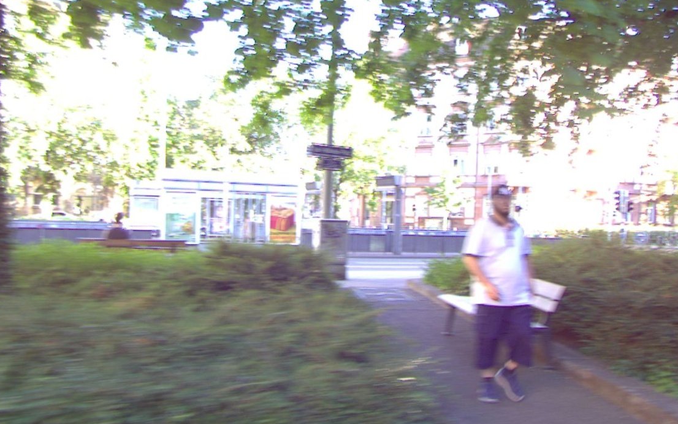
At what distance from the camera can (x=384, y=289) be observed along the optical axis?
10862mm

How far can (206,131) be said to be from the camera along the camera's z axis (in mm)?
39695

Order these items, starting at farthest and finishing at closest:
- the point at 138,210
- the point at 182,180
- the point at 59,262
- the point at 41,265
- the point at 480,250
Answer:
the point at 138,210 → the point at 182,180 → the point at 59,262 → the point at 41,265 → the point at 480,250

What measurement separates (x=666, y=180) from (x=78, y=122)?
50224 millimetres

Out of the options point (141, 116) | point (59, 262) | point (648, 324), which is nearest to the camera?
point (648, 324)

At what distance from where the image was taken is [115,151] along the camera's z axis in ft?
125

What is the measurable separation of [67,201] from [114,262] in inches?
2030

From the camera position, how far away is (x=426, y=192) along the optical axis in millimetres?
57616

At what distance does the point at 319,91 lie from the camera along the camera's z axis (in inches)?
381

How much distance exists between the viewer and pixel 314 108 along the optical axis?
970 cm

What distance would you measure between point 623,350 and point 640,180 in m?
61.0

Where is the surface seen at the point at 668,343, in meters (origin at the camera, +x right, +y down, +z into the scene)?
(2.89, 1.12, 5.46)

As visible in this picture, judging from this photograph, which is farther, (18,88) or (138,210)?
(138,210)

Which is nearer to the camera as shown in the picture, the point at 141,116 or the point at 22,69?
the point at 22,69

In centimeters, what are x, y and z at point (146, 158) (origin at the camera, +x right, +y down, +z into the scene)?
(-1323, -355, 4089)

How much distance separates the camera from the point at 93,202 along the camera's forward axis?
56.0 m

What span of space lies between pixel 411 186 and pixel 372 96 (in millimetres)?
48908

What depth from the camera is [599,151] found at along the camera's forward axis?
57910 millimetres

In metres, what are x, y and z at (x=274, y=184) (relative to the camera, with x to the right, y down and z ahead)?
(-2.48, -1.00, 22.86)

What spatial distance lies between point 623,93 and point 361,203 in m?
47.7

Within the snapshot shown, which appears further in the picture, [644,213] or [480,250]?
[644,213]

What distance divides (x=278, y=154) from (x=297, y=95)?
114ft

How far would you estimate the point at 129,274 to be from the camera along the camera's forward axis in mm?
7312
